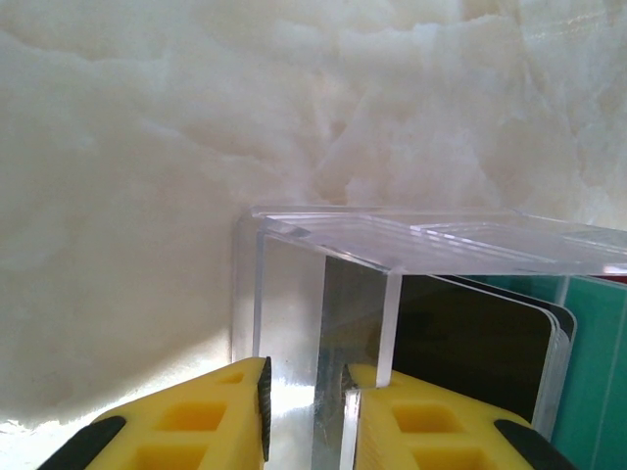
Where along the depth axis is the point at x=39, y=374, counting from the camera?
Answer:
83 millimeters
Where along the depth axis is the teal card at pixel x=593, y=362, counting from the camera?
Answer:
98 millimeters
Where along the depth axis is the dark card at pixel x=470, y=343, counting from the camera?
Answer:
89 millimeters
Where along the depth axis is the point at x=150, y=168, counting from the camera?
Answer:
85 millimeters
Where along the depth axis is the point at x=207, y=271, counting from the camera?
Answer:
98 millimeters
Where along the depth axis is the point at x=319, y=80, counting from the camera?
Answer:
102 millimeters
